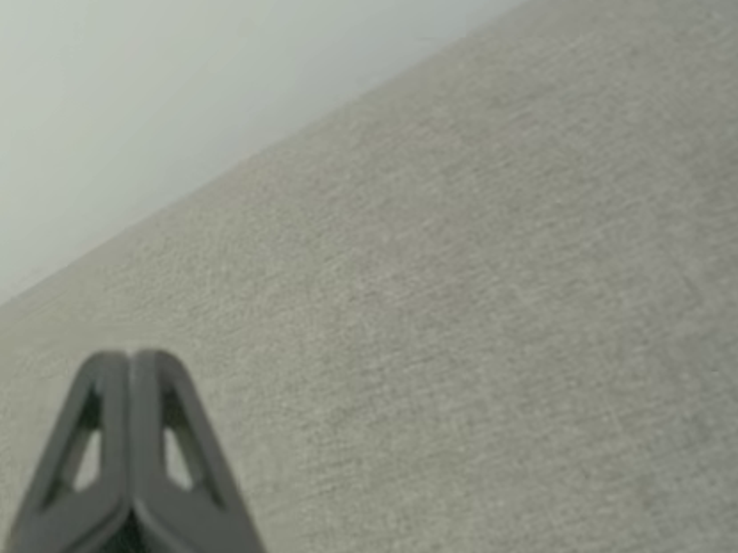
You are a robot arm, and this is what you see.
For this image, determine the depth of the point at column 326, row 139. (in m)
0.456 meters
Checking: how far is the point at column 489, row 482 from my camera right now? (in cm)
24.8 centimeters
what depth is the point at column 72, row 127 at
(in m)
0.641 meters
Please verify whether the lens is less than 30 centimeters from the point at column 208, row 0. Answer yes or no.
no
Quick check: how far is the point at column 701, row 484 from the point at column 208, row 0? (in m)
0.478 meters
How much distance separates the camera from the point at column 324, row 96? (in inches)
25.5 inches
